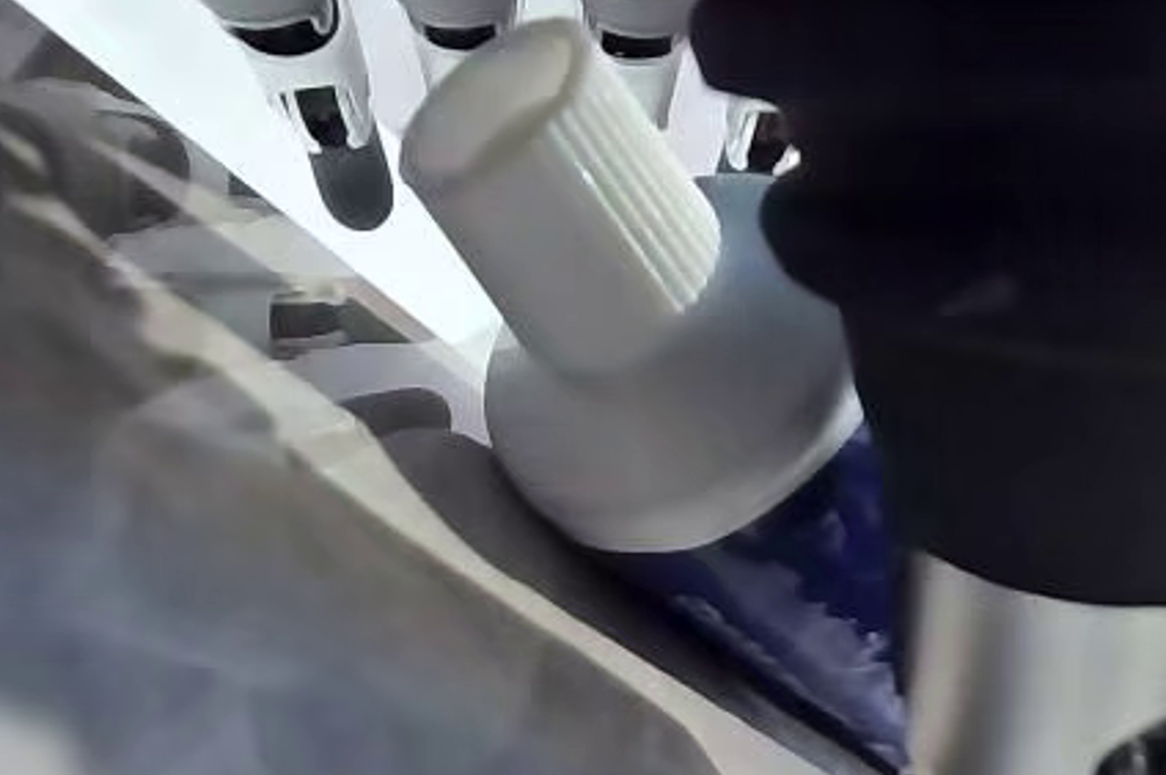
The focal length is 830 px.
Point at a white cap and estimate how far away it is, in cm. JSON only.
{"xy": [567, 201], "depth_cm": 8.7}
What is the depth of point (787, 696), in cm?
14.3
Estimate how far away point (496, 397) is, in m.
0.11
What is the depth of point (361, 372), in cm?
11.3
